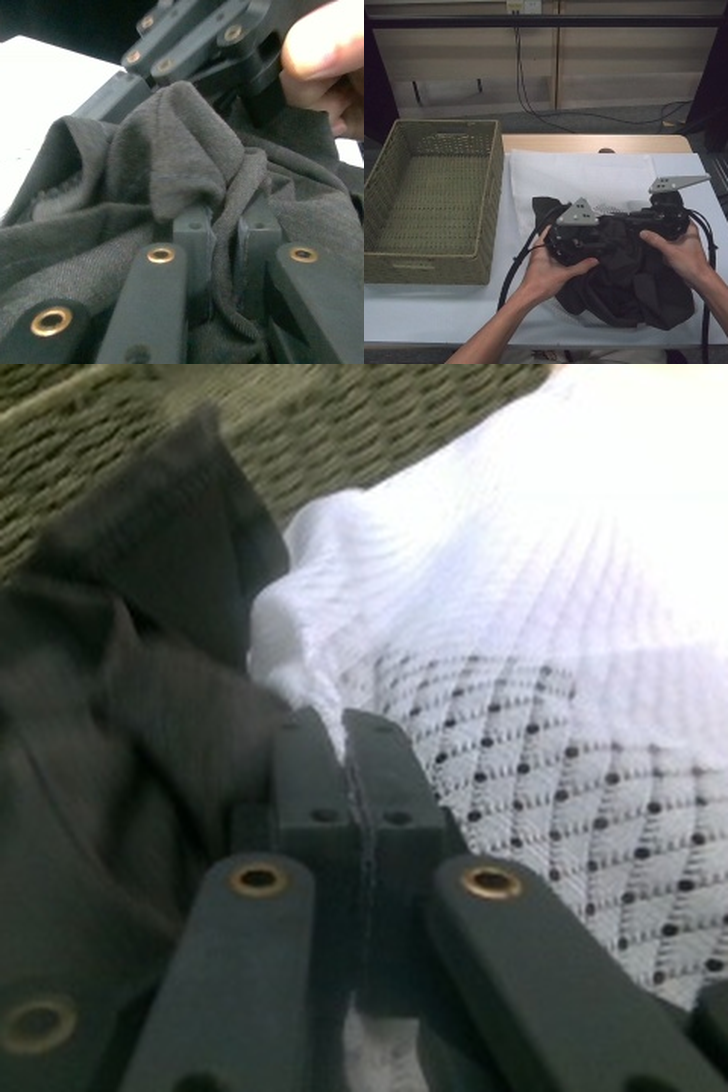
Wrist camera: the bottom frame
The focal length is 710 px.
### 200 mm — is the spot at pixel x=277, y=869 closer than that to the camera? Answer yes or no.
yes

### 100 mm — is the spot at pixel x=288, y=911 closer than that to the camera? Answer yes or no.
yes

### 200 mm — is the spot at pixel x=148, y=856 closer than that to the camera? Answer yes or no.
yes

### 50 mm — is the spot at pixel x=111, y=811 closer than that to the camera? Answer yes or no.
no

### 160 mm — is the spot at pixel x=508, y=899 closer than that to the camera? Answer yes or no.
yes

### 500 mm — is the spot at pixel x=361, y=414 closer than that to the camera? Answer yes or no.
yes

